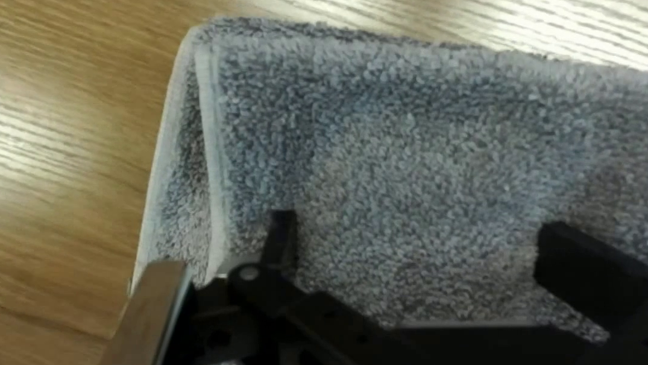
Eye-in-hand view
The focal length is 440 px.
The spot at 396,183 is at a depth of 6.0 inches.
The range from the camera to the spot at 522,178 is 5.9 inches.
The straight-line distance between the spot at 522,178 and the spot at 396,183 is 1.7 inches.
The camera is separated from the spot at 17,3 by 8.1 inches.
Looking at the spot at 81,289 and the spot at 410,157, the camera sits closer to the spot at 410,157.
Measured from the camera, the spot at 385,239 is 6.1 inches away.
